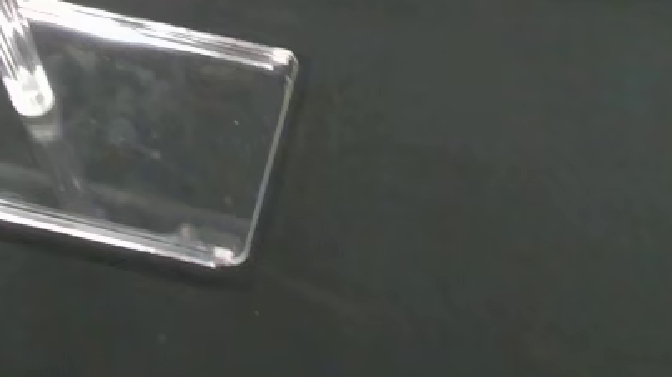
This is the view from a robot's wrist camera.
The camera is 0.37 m above the table.
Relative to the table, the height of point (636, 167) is 0.00 m.
